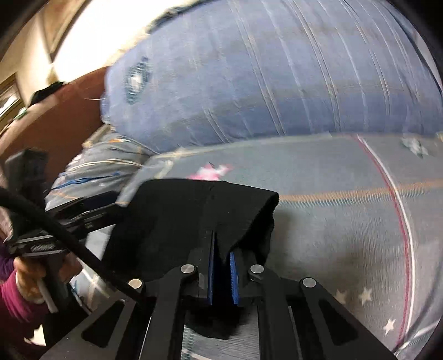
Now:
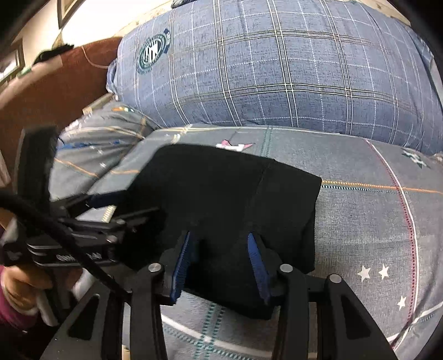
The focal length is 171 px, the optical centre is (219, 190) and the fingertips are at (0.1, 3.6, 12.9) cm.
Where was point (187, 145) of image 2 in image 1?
[162, 180]
